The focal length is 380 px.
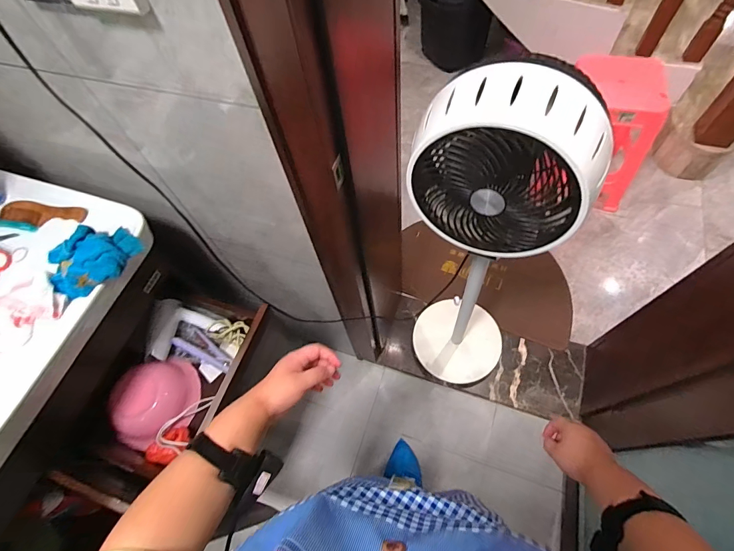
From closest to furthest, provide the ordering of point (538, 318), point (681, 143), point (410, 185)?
point (410, 185)
point (538, 318)
point (681, 143)

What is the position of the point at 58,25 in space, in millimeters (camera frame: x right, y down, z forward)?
(-379, -307, 467)

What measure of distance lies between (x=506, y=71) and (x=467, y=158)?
105 mm

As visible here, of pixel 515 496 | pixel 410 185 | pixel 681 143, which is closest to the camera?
pixel 410 185

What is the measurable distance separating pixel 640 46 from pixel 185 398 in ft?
6.57

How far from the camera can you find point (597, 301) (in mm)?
1416

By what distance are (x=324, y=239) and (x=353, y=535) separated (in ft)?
1.64

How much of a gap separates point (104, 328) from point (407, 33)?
2.33 m

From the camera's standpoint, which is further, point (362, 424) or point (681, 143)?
point (681, 143)

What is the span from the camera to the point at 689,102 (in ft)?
5.26

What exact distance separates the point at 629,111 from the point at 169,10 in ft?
4.67

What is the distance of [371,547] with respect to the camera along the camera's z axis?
0.26m

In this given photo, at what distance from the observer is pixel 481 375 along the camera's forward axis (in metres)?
1.29

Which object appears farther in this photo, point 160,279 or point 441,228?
point 160,279

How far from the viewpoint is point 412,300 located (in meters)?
1.45

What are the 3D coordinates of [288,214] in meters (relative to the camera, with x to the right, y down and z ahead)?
(-0.135, -0.105, 0.656)

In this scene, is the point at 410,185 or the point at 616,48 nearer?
the point at 410,185

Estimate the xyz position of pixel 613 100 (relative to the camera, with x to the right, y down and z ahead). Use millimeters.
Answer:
(828, -587, 1273)

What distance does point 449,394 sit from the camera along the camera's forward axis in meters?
1.31

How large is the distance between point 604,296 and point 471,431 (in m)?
0.72

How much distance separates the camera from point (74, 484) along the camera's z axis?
73.5 centimetres

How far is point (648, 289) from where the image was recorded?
141.2cm

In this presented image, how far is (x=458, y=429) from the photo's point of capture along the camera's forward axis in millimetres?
1269
